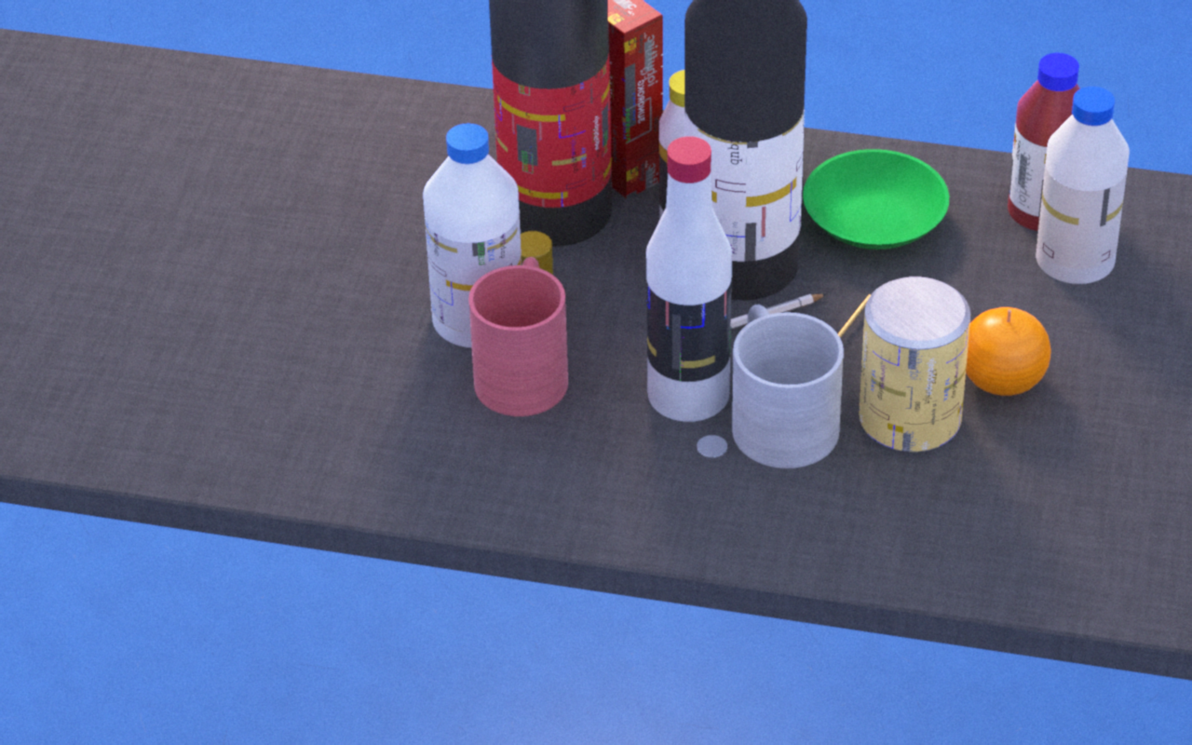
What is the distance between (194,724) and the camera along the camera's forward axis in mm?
2869

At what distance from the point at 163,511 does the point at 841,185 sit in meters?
0.596

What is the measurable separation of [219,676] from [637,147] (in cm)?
76.8

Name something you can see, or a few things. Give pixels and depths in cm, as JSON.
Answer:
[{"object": "bowl", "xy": [875, 198], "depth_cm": 244.4}, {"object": "mug", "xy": [519, 339], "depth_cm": 222.9}]

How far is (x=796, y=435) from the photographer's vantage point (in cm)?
221.7

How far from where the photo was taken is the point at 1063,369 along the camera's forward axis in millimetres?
2308

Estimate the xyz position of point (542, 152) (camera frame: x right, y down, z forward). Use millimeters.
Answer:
(-40, -166, 2352)

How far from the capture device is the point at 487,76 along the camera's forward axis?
3548mm

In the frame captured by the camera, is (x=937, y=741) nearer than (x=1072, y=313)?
No

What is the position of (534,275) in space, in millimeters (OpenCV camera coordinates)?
(-45, -71, 2272)

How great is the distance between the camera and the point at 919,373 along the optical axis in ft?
7.182

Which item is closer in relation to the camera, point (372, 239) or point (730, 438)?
point (730, 438)

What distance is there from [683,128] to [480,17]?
130.9 cm

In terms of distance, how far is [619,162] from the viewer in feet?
7.992

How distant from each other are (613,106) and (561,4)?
164 mm

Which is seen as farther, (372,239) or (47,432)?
(372,239)

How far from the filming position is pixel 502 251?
2280 millimetres

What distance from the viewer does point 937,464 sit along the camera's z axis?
2239 millimetres
